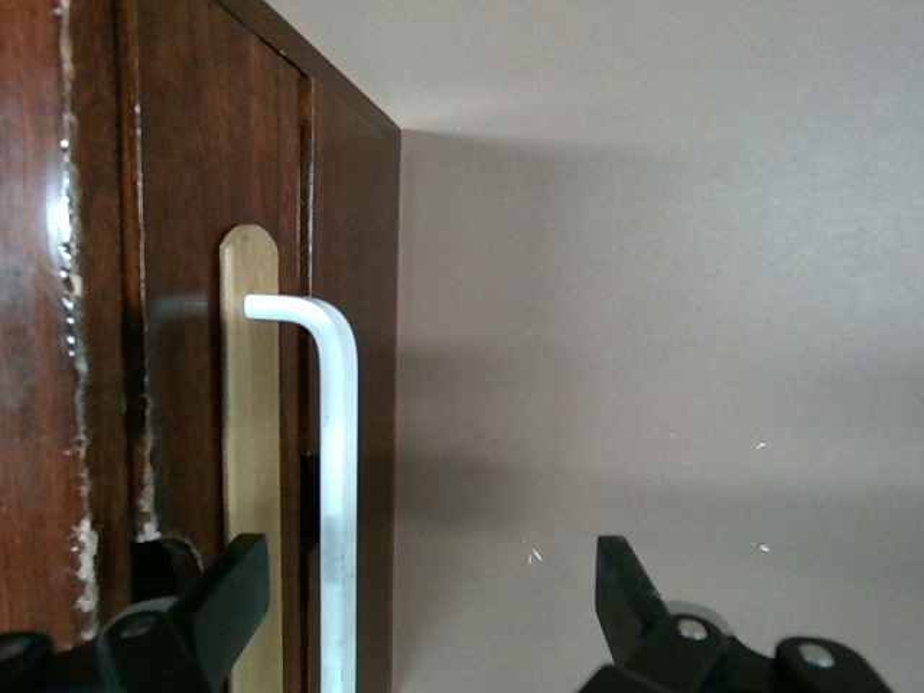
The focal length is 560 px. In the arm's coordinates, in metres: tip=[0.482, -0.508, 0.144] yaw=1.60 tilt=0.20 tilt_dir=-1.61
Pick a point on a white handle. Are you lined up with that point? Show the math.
White handle: at (312, 314)
Spot straight below the gripper: (502, 442)
Error right in the picture: about -0.034 m
Error up in the picture: about 0.074 m
Picture right, in the arm's axes = (cos(yaw), sin(yaw)) = (cos(1.60), sin(1.60)) = (-0.029, 1.000)
Picture up, in the arm's axes = (-sin(yaw), cos(yaw)) = (-1.000, -0.029)
Move = error right * picture right + error up * picture up = -0.034 * (-0.029, 1.000) + 0.074 * (-1.000, -0.029) = (-0.073, -0.036) m
Target = tip + move = (0.482, -0.508) + (-0.073, -0.036) = (0.409, -0.544) m
Distance to move = sqrt((-0.073)^2 + (-0.036)^2) = 0.081 m
Lined up (within 0.02 m)? 0.081 >= 0.02, so no
